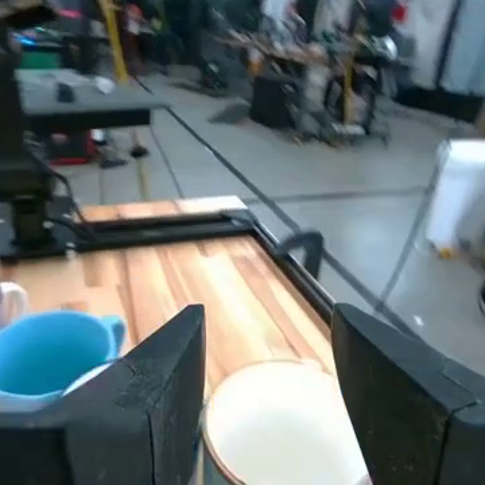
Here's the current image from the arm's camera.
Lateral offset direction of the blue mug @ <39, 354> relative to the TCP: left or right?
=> Left
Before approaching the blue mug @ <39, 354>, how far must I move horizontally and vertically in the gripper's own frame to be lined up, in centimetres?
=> Left: 16.1 centimetres, down: 14.4 centimetres
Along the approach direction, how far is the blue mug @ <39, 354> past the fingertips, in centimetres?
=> Approximately 19.1 centimetres
